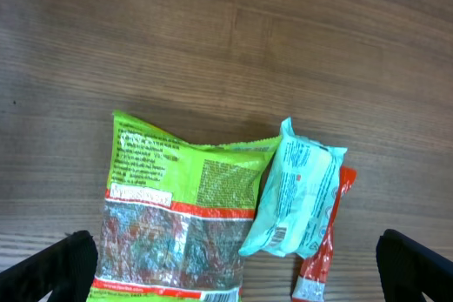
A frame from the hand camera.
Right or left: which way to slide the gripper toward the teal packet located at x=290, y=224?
right
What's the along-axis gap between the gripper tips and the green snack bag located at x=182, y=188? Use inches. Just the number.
4.7
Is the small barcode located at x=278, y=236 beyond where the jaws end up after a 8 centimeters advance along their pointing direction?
yes
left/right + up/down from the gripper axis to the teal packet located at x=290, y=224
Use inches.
1.8 right / 3.9 down
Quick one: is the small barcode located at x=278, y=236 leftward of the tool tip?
no
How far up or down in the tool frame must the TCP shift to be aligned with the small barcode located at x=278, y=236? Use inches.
4.2 down
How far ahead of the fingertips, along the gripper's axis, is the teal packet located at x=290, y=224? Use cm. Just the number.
12.2
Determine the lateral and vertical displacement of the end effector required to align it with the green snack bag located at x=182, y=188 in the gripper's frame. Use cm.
4.5 left / 6.0 down
